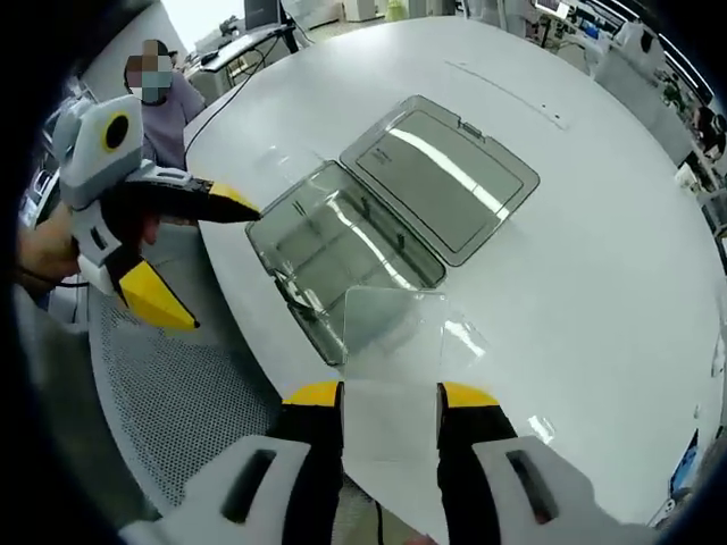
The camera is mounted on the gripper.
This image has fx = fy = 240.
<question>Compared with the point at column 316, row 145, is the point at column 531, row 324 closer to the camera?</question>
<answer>Yes</answer>
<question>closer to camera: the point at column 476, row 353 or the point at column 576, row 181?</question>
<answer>The point at column 476, row 353</answer>
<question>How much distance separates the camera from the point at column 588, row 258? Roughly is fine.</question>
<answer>Roughly 21 centimeters</answer>
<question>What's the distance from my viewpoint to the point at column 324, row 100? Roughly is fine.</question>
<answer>Roughly 33 centimeters</answer>
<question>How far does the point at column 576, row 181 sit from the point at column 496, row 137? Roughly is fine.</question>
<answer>Roughly 14 centimeters</answer>
